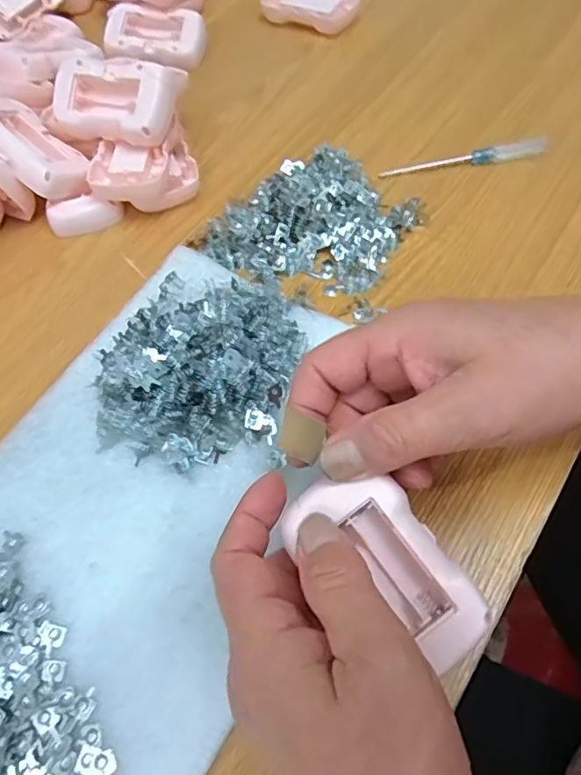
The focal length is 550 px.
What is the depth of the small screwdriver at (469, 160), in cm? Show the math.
Opposite edges: (378, 175), (547, 145)
True size parallel to the image plane ≈ 12.4 cm
Apparent size = √((547 − 378)² + (175 − 145)²) = 172 px
Distance from the camera = focal length × true size ÷ apparent size = 550 × 12.4 ÷ 172 = 39.7 cm
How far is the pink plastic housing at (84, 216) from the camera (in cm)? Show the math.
Opposite edges: (48, 224), (122, 207)
True size parallel to the image plane ≈ 5.4 cm
Apparent size = √((122 − 48)² + (224 − 207)²) = 76 px
Distance from the camera = focal length × true size ÷ apparent size = 550 × 5.4 ÷ 76 = 39.1 cm
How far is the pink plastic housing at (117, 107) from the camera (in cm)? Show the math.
Opposite edges: (53, 95), (176, 106)
True size parallel to the image plane ≈ 8.7 cm
Apparent size = √((176 − 53)² + (106 − 95)²) = 123 px
Distance from the camera = focal length × true size ÷ apparent size = 550 × 8.7 ÷ 123 = 38.9 cm
